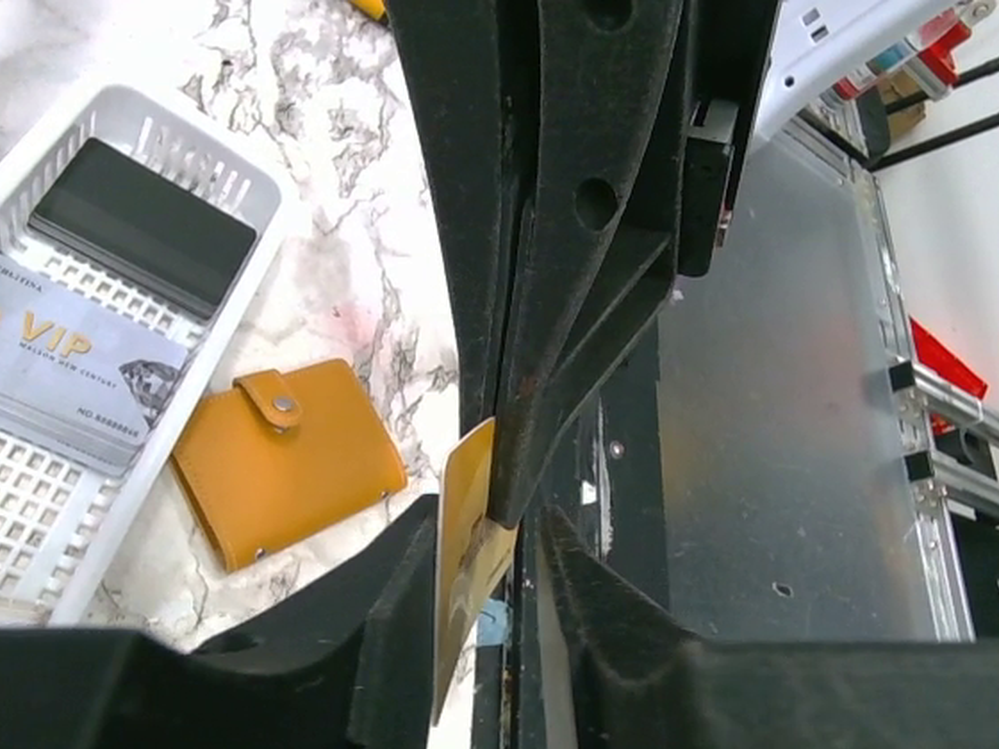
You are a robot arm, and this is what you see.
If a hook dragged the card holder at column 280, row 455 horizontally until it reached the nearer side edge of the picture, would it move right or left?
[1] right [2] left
2
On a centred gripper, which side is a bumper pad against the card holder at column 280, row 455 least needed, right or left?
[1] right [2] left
1
